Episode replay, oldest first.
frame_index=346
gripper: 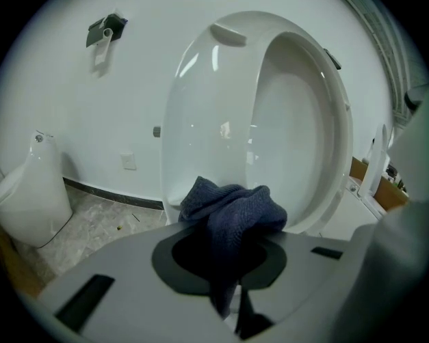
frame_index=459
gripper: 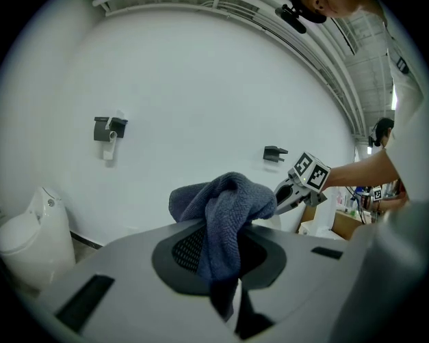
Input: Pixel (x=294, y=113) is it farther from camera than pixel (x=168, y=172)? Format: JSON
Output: {"estimate": true}
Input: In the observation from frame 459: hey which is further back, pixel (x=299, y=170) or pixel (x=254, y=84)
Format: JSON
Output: {"estimate": "pixel (x=254, y=84)"}
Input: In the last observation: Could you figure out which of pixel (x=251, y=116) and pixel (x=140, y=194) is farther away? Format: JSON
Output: {"estimate": "pixel (x=251, y=116)"}
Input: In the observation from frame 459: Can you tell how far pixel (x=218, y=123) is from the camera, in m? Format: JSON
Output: {"estimate_m": 0.62}
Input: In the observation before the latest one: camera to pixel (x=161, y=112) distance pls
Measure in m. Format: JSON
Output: {"estimate_m": 0.37}
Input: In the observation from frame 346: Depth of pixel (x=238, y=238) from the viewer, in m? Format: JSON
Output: {"estimate_m": 0.07}
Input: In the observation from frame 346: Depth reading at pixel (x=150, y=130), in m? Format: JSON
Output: {"estimate_m": 0.40}
